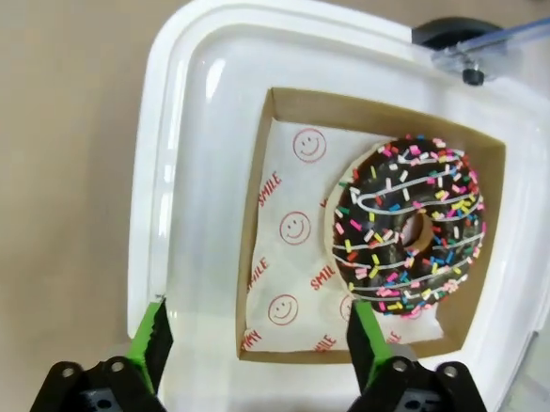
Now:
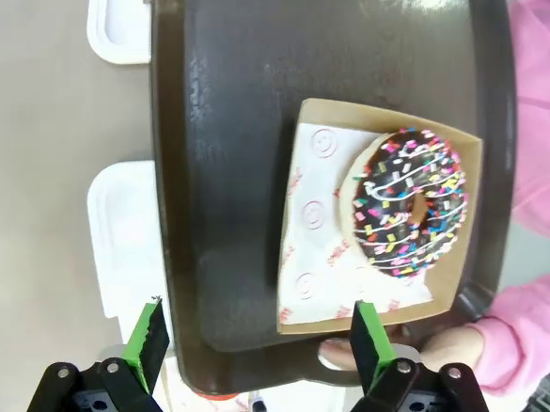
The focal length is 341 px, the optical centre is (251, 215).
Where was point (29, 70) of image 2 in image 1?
out of view
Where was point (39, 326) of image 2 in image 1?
[1, 322]
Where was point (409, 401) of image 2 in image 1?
on the gripper
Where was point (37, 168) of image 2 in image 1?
[67, 5]
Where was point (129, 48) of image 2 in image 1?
out of view
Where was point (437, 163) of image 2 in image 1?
moved
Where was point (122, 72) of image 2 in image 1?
out of view
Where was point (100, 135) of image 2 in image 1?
out of view
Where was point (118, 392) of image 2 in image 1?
on the gripper
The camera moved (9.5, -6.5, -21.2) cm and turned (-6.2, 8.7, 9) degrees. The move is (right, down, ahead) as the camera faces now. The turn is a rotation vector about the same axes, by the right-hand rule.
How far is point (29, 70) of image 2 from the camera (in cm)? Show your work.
In image 1: out of view, so can't triangulate
Depth ≈ 30.1 cm
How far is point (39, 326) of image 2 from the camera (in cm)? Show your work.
In image 1: (1, 322)
Lens distortion: too large to triangulate
Depth ≈ 37.1 cm
